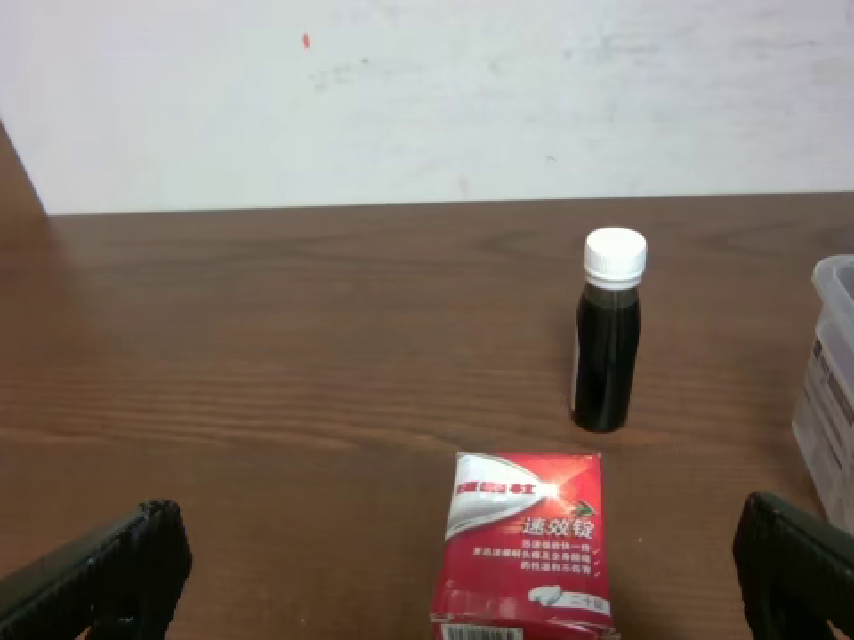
The bottle lies at roughly two hundred eighty-nine millimetres from the camera.
The bottle measures thirty-two millimetres across.
The true width of the white cap is twenty-eight millimetres.
As the crow flies, the white cap at 614,246 to the bottle at 607,308 is thirty-three millimetres.
